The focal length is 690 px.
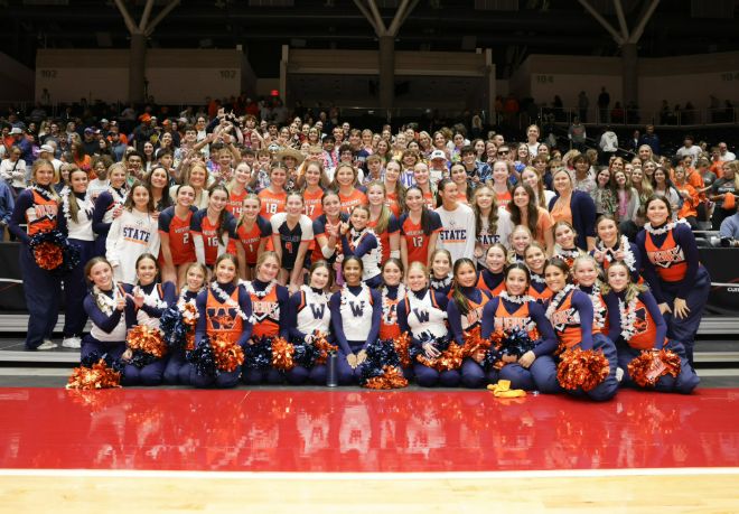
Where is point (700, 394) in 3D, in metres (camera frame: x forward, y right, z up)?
(5.31, 2.56, -1.06)

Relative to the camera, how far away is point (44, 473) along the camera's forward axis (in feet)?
11.3

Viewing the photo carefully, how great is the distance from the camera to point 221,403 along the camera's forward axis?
493cm

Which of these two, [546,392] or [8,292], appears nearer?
[546,392]

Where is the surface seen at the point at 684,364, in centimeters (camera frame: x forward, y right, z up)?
(540, 248, -85)

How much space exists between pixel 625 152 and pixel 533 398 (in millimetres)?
13295

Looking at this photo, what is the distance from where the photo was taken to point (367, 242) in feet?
19.9

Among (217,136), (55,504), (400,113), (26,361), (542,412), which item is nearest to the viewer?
(55,504)

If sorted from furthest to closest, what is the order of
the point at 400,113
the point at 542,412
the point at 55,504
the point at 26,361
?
the point at 400,113 → the point at 26,361 → the point at 542,412 → the point at 55,504

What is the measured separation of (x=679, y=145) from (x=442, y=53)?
9.57 metres

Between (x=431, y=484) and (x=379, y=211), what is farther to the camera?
(x=379, y=211)

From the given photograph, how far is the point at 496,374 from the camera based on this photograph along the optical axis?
18.1 ft

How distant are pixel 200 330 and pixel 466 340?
2139mm

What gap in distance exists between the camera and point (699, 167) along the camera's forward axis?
425 inches

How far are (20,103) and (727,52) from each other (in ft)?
81.7

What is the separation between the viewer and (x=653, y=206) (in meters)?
5.73

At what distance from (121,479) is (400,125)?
17.3 meters

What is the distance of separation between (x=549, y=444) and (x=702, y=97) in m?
24.5

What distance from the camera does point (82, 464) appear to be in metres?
3.60

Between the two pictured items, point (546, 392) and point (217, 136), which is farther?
point (217, 136)

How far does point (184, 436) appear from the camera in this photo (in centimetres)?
410

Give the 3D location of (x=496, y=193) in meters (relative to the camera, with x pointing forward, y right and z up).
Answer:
(7.04, 1.30, 0.65)

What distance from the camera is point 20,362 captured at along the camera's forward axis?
6.03 m
